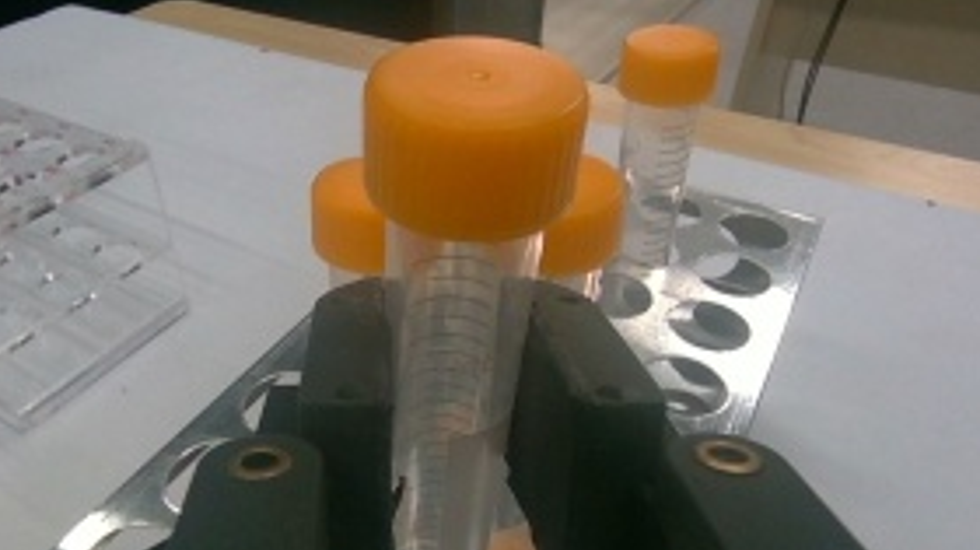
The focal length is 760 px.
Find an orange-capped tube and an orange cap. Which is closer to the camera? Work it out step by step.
Orange-capped tube: pixel (348, 218), depth ≈ 10.4 cm
Orange cap: pixel (670, 50), depth ≈ 16.2 cm
Depths: 10.4 < 16.2
Answer: orange-capped tube
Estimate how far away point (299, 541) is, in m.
0.062
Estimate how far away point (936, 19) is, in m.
1.224
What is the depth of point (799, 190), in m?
0.365
